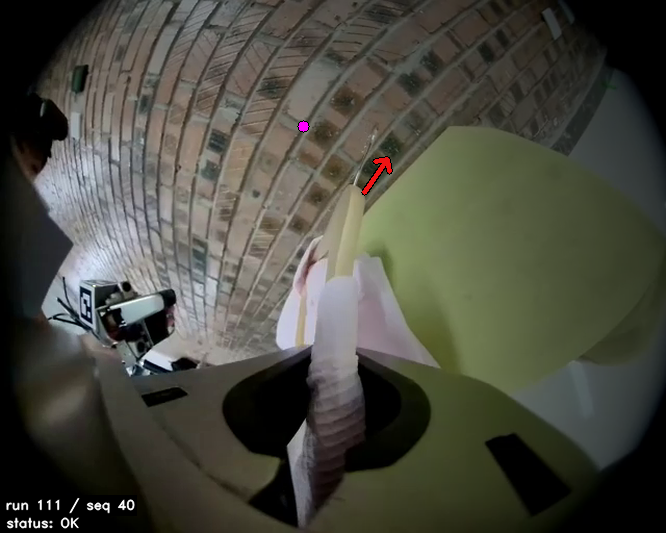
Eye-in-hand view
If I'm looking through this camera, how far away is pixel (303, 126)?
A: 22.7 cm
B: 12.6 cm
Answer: A
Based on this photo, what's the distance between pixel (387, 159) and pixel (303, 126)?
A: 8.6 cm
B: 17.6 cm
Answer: B
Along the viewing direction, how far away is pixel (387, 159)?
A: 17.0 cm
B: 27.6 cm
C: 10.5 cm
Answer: B
